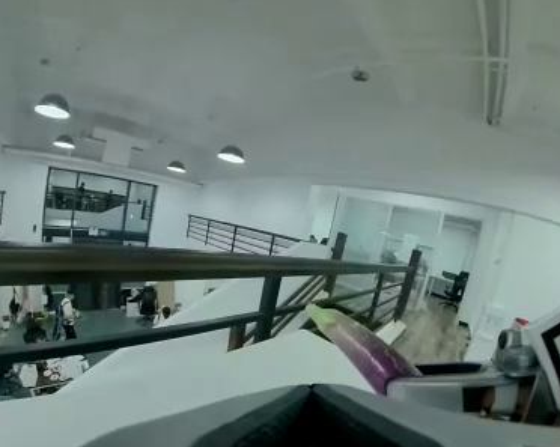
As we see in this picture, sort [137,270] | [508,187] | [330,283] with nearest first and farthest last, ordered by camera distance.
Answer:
[137,270], [508,187], [330,283]

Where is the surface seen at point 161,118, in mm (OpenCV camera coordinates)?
(-3071, -2821, 5679)

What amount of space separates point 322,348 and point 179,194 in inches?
339.28

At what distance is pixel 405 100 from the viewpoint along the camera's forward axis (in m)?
3.382

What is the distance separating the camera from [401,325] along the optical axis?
9.907ft

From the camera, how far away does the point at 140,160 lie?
679.1 cm

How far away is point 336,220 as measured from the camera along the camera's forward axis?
655.8 centimetres

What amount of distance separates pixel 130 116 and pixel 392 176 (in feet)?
21.567

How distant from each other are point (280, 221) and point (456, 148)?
419.1 centimetres

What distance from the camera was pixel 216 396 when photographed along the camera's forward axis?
394 mm

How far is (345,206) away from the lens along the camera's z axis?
6553mm

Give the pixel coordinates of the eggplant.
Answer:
(362, 343)

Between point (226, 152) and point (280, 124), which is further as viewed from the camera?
point (280, 124)

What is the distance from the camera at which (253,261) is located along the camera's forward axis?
768 mm

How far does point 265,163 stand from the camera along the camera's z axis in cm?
578.6

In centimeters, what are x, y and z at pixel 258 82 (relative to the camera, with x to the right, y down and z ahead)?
(-43.8, -259.6, 403.0)

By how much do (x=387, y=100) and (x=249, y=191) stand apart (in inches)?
172.36

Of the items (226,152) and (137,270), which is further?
(226,152)
